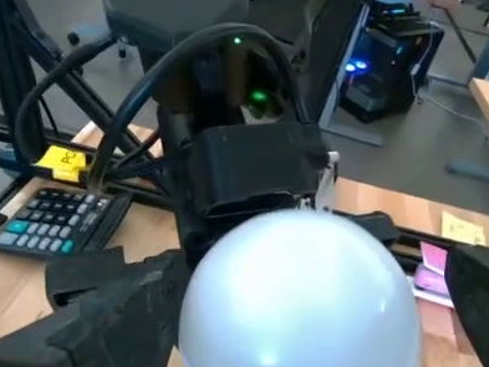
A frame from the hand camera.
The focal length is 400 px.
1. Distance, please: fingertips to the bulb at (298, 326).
2 centimetres.
